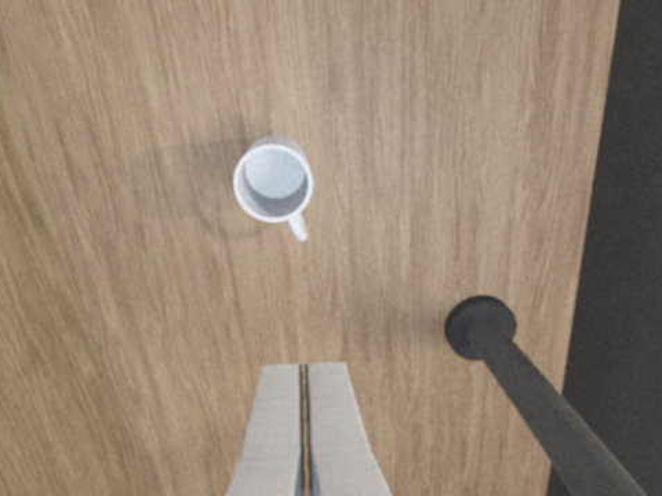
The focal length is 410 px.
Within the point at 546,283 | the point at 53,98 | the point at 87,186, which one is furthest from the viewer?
the point at 546,283

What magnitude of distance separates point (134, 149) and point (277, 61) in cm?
17.5

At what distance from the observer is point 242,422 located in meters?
0.573

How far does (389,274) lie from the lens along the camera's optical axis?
0.513 metres

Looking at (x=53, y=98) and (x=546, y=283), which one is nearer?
(x=53, y=98)

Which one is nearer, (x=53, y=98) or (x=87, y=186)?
(x=53, y=98)

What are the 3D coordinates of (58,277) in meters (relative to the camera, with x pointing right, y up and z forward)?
(-0.845, -0.092, 1.264)

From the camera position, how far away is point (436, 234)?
1.641 feet

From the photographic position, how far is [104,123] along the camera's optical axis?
41.8 centimetres

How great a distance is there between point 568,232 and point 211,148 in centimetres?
43.5

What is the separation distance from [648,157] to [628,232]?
11.6 cm

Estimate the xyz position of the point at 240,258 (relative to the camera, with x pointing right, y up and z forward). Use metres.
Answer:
(-0.107, -0.012, 0.486)

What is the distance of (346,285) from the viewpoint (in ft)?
1.682

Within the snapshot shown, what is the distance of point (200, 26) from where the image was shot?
39.7cm

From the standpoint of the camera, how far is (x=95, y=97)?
0.409 metres

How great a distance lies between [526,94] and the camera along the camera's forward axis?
451mm

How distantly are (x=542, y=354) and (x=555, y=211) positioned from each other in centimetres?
20.8
